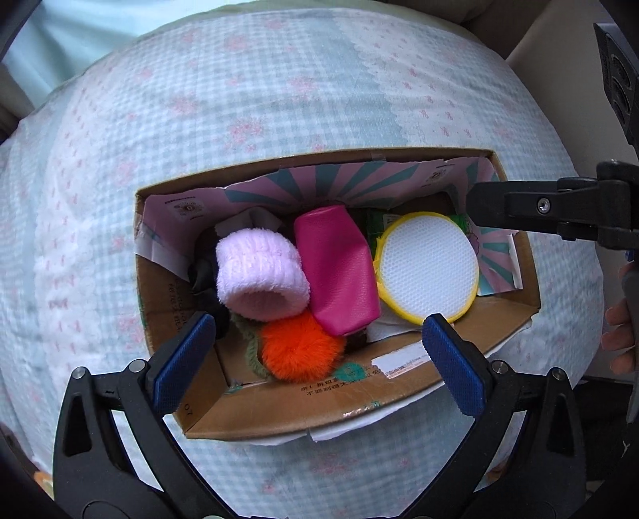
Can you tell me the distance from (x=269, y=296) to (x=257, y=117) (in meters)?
0.223

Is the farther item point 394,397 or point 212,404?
point 212,404

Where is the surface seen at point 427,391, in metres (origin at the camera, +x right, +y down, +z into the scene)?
(0.074, 0.100, 0.134)

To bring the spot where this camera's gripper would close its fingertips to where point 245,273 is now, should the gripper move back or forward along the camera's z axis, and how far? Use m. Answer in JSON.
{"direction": "forward", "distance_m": 0.020}

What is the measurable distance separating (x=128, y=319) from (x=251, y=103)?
0.991 ft

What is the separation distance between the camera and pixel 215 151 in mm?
254

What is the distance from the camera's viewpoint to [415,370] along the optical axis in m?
0.152

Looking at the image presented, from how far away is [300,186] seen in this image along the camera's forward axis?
0.188m

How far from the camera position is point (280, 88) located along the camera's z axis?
282 millimetres

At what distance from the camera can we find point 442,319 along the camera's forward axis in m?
0.100

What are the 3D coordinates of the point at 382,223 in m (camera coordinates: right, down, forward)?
(0.061, -0.021, 0.237)

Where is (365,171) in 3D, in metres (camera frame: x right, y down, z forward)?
(0.035, -0.057, 0.183)

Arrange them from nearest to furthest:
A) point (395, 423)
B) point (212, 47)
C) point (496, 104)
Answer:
point (395, 423), point (212, 47), point (496, 104)

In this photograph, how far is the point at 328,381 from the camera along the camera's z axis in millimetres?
169

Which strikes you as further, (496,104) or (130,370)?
(496,104)

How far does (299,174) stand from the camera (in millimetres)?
171

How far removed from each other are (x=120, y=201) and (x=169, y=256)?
0.524ft

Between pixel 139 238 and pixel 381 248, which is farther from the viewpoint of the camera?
pixel 381 248

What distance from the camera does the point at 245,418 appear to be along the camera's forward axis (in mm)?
130

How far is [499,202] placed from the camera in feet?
0.264

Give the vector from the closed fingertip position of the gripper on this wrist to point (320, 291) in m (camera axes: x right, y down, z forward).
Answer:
(0.001, 0.000, 0.050)

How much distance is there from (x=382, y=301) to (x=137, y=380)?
0.191 metres

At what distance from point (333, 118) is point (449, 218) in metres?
0.184

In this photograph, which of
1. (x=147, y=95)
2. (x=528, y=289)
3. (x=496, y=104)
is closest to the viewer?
(x=528, y=289)

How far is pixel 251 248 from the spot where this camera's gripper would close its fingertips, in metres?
0.064

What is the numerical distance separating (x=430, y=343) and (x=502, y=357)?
267 mm

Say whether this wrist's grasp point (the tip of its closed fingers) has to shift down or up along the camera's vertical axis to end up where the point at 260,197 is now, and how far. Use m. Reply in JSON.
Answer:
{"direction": "up", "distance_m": 0.071}
